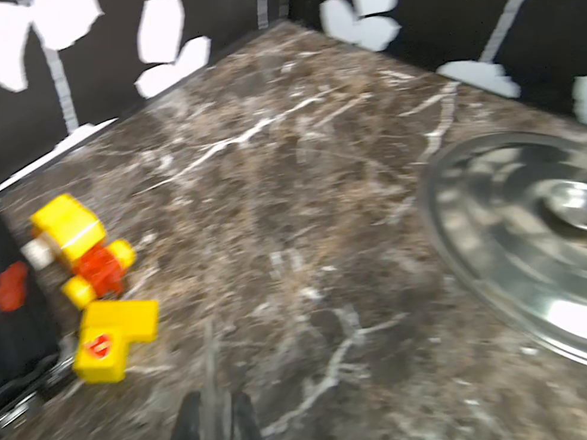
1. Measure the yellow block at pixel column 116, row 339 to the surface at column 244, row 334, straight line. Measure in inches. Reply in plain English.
Roughly 4.0 inches in a straight line.
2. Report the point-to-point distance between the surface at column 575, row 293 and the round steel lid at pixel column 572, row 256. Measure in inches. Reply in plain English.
1.4 inches
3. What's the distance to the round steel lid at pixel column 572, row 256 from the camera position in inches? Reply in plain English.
I'd say 15.9 inches.
